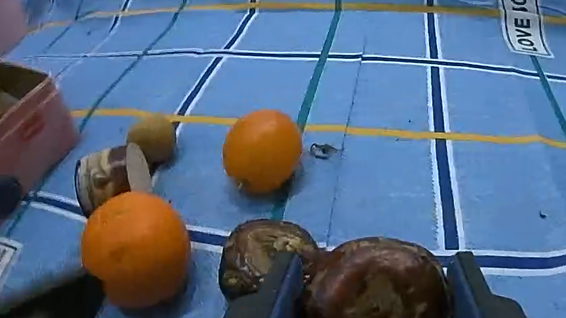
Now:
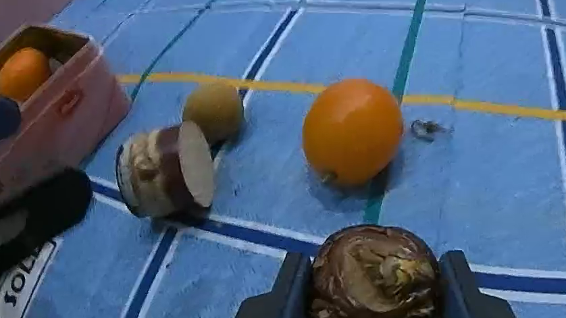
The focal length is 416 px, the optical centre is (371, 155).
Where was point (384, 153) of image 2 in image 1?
[286, 166]
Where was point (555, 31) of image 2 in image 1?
[439, 69]
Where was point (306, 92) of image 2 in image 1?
[228, 124]
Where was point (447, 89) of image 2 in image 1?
[342, 119]
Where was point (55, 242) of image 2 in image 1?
[15, 247]
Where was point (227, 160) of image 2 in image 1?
[163, 177]
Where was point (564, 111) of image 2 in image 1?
[439, 132]
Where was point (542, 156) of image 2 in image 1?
[416, 166]
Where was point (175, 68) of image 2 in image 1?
[118, 104]
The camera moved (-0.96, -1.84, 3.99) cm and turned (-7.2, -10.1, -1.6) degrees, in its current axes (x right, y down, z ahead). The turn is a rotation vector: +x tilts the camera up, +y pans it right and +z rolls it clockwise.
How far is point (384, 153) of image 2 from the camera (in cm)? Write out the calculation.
In image 1: (286, 166)
Lens distortion: small
Without the rotation = (286, 166) rotated by (7.2, 10.1, 1.6) degrees = (361, 112)
Parallax in y = 112 - 153 = -41 px
Pixels from centre = 112 - 155 = -43 px
Depth = (focal length * move down - pixels from centre * move ahead) / parallax = (416 * (-1.84) - (-43) * 3.99) / (-41) = (-765.44 - (-171.57)) / (-41) = -593.87 / (-41) = 14.5 cm
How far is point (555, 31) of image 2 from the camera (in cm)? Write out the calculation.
In image 1: (439, 69)
Lens distortion: too large to triangulate
Depth by eye ~ 20.7 cm
